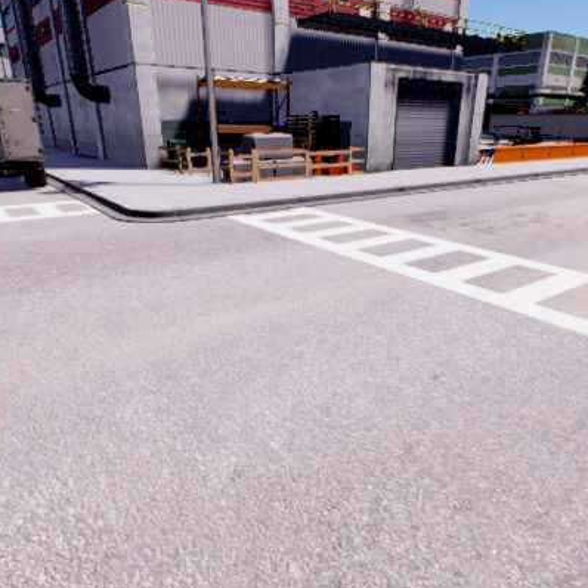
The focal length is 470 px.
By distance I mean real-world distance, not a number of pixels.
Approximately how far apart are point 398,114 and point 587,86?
241 ft

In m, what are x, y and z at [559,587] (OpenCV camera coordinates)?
(1.62, 1.80, 2.74)

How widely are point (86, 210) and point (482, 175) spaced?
703 inches

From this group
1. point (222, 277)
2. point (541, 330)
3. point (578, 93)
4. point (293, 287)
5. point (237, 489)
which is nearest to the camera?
point (237, 489)

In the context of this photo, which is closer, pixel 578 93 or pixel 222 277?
pixel 222 277

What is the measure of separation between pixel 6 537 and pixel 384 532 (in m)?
2.58

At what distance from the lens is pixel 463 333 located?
6.25 metres

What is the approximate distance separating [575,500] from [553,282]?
18.7 feet

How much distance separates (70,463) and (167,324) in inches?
114

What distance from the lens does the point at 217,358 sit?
5673mm

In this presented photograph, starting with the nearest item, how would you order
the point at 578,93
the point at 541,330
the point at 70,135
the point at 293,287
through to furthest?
the point at 541,330
the point at 293,287
the point at 70,135
the point at 578,93

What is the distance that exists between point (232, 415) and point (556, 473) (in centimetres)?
286

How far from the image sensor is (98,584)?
9.45ft

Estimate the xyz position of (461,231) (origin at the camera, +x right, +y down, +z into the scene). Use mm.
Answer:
(4417, -1617, 12255)

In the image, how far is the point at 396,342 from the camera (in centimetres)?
603

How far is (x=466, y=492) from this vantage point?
3506 millimetres

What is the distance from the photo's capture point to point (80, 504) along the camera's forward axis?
351 centimetres

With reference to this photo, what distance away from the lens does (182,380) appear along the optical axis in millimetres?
5192

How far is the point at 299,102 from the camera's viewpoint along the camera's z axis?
88.0 feet

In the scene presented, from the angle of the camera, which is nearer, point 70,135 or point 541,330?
point 541,330

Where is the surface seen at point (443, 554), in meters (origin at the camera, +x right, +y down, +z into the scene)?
(0.99, 1.72, 2.99)

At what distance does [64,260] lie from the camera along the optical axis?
32.1ft

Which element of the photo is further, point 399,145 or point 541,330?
point 399,145
